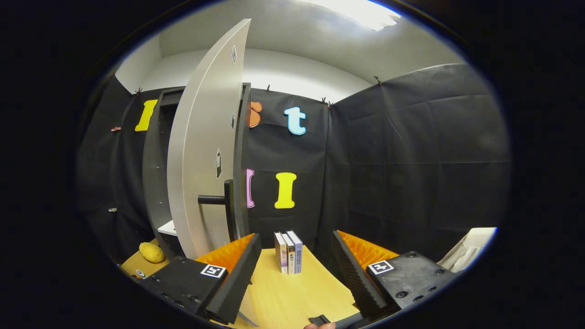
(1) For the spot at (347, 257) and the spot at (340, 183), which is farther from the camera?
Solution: The spot at (340, 183).
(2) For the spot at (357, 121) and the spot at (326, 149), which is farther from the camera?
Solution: The spot at (326, 149).
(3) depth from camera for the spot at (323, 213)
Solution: Approx. 1.145 m.
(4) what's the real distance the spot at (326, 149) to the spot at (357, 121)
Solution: Approx. 0.404 m.
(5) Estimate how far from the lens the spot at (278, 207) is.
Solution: Approx. 1.069 m.
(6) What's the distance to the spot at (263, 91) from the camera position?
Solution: Approx. 1.055 m.
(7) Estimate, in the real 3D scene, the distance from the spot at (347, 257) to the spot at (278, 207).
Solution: Approx. 1.025 m.
